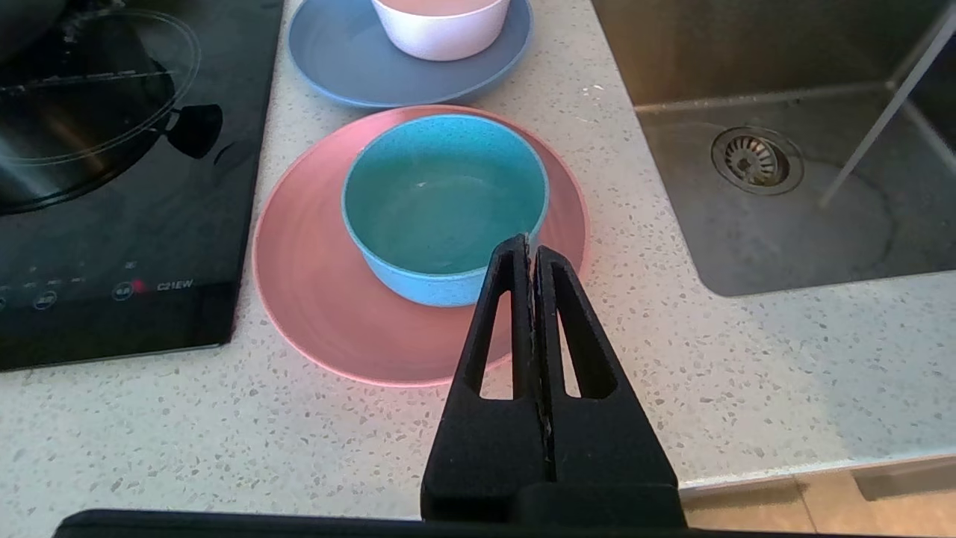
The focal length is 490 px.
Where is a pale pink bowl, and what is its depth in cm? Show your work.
Position in the image: (441, 26)
Opposite edges: (385, 31), (501, 31)
Apparent size = 501 - 385 = 116 px
True size ≈ 9.0 cm
Depth = focal length * true size / apparent size = 490 * 9.0 / 116 = 38.0 cm
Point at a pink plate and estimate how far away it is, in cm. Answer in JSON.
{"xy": [328, 299], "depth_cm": 28.5}
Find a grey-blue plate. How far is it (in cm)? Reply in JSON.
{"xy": [351, 63], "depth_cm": 38.0}
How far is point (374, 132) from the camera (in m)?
0.333
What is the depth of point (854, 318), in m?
0.281
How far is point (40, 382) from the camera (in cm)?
27.9
